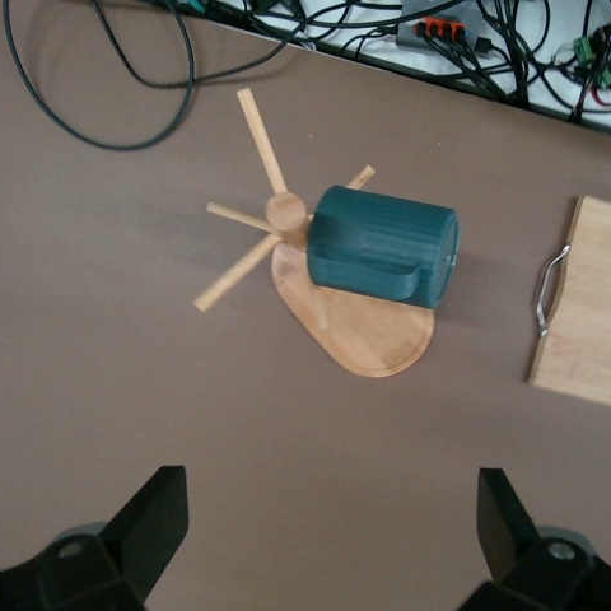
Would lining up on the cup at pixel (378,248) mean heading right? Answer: Yes
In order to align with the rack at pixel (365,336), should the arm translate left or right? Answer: Right
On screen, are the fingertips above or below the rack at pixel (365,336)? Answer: Below
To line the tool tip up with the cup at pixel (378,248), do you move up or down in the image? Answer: Up
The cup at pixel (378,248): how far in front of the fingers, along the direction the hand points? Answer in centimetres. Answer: 17.1 cm
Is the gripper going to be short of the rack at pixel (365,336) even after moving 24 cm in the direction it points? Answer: Yes
